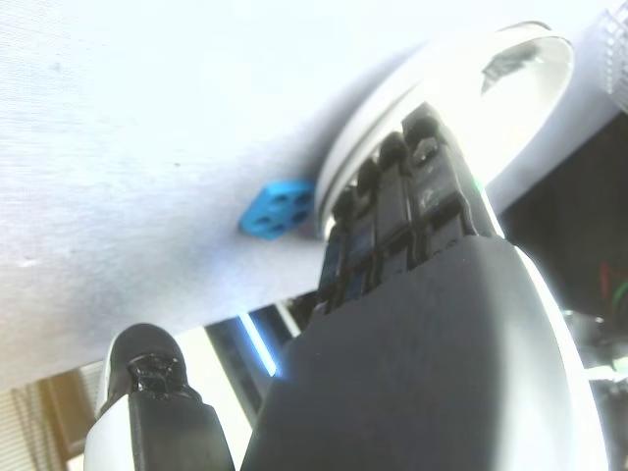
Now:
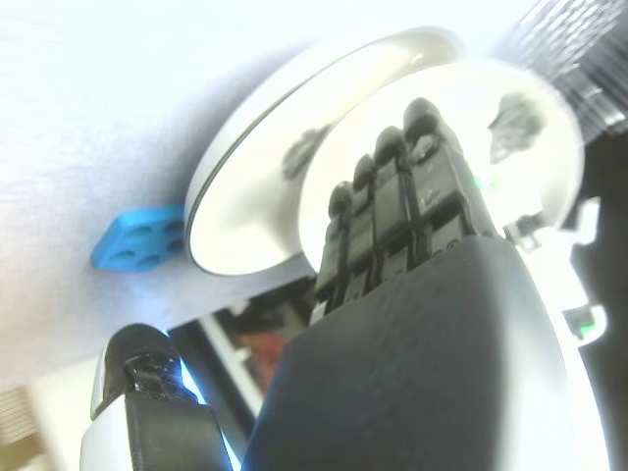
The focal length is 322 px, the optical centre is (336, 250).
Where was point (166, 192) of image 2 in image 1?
[301, 168]
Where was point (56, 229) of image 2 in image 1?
[225, 192]
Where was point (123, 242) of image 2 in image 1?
[264, 209]
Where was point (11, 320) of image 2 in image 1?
[173, 273]
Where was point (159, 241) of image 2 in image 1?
[289, 211]
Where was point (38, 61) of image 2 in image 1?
[256, 48]
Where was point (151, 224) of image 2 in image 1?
[289, 194]
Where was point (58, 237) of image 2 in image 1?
[224, 201]
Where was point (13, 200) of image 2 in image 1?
[208, 163]
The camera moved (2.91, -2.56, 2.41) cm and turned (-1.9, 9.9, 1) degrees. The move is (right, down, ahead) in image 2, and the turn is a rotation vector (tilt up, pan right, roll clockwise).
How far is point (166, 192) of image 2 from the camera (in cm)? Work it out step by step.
In image 1: (301, 168)
Lens distortion: small
With the camera's turn undone = (301, 168) rotated by (1.9, -9.9, -1) degrees = (241, 155)
Parallax in x = 241 - 166 = 75 px
Pixels from centre = 241 - 336 = -95 px
Depth = (focal length · move right - pixels from centre · move ahead) / parallax = (322 · 2.91 - (-95) · 2.41) / 75 = (937.02 - (-228.95)) / 75 = 1165.97 / 75 = 15.5 cm
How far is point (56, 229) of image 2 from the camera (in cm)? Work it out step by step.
In image 1: (225, 192)
Lens distortion: small
With the camera's turn undone = (225, 192) rotated by (1.9, -9.9, -1) degrees = (156, 178)
Parallax in x = 156 - 56 = 100 px
Pixels from centre = 156 - 336 = -180 px
Depth = (focal length · move right - pixels from centre · move ahead) / parallax = (322 · 2.91 - (-180) · 2.41) / 100 = (937.02 - (-433.8)) / 100 = 1370.82 / 100 = 13.7 cm
